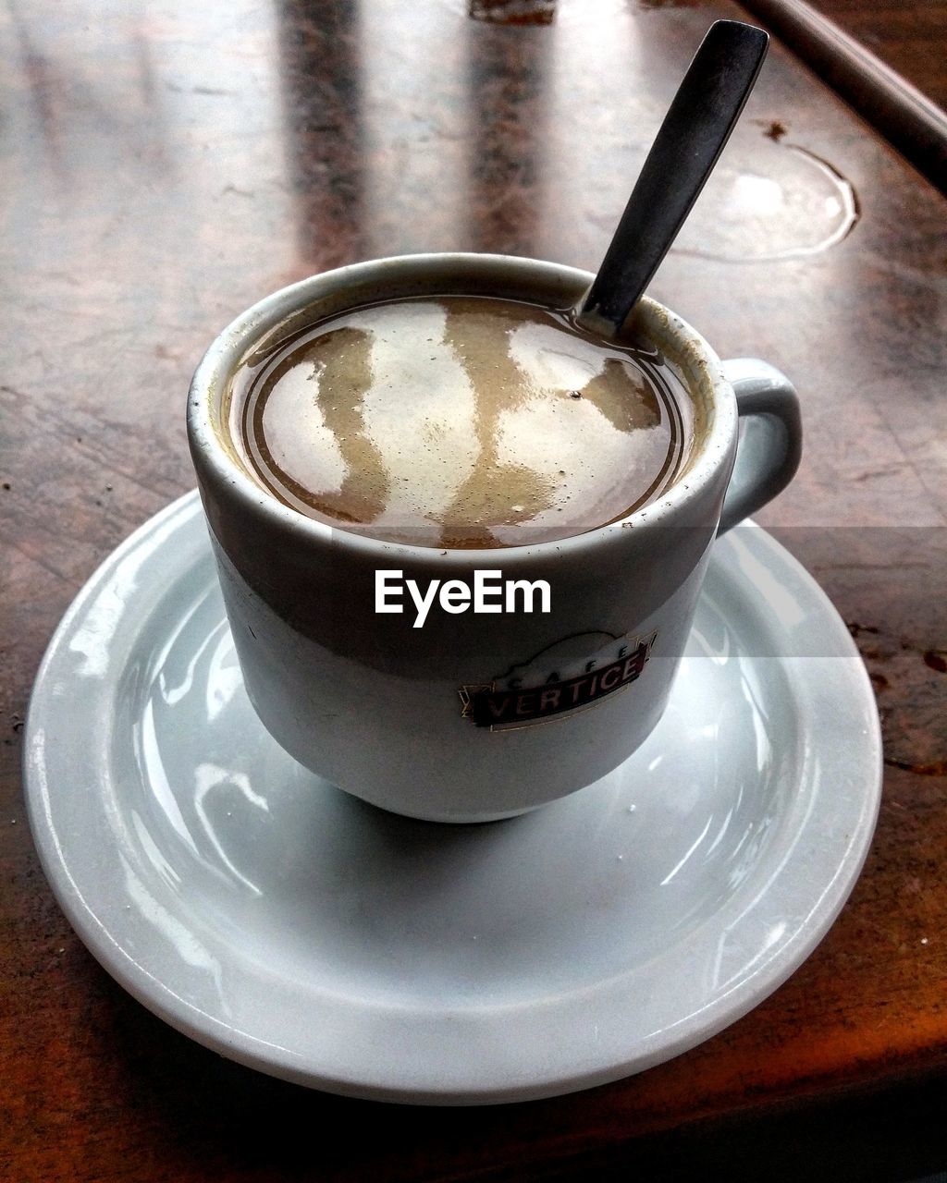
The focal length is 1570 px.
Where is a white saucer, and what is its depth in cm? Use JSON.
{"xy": [447, 903], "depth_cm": 24.8}
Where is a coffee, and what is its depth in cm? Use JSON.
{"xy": [460, 422], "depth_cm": 24.4}
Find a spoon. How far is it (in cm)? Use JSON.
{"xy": [675, 169], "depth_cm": 25.7}
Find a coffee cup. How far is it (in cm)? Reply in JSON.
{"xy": [495, 603], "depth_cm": 21.2}
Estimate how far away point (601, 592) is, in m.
0.217
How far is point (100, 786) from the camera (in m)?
0.253
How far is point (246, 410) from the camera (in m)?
0.253
